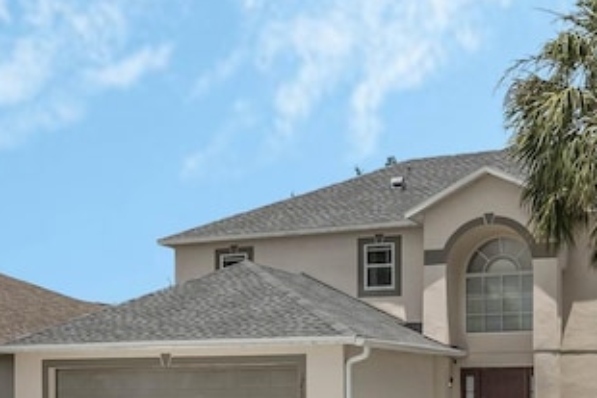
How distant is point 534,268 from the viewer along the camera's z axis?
71.2 feet

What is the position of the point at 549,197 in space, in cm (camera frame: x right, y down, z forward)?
(440, -4, 1866)

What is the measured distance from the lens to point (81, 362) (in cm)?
2113

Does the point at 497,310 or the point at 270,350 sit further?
the point at 497,310

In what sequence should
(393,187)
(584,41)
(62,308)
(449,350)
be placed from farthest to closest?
(62,308)
(393,187)
(449,350)
(584,41)

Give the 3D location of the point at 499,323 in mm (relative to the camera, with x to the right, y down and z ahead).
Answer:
(4313, 2682, 22812)

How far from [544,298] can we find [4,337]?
44.6ft

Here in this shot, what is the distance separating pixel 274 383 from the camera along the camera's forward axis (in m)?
19.3

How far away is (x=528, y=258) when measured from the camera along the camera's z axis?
74.0 feet

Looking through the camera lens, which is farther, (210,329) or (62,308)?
(62,308)

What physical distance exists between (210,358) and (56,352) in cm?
332

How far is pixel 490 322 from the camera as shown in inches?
903

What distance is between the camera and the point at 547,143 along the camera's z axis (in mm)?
18361

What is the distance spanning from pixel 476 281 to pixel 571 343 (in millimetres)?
2435

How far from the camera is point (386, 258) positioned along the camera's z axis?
24.0m

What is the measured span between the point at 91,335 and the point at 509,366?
8689mm

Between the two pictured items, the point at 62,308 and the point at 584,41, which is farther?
the point at 62,308

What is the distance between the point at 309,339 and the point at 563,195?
503 centimetres

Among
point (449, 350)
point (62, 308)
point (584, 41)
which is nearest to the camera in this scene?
point (584, 41)

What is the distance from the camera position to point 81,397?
69.2ft

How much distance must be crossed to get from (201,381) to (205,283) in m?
2.89

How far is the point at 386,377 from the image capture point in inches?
794

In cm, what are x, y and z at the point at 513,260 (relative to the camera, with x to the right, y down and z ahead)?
(460, 132, 2282)
